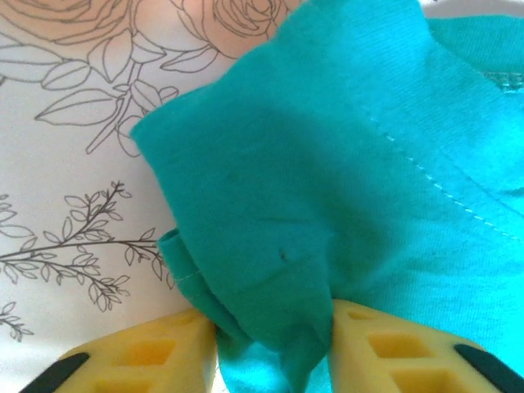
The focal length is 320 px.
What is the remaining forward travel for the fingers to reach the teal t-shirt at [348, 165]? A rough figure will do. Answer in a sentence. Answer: The gripper's remaining advance to be level with the teal t-shirt at [348, 165] is 1 centimetre.
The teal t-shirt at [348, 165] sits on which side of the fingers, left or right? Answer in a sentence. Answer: Relative to the gripper, the teal t-shirt at [348, 165] is on the right.
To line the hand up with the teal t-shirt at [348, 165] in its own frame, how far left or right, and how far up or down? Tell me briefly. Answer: Go 20 mm right and 43 mm up.
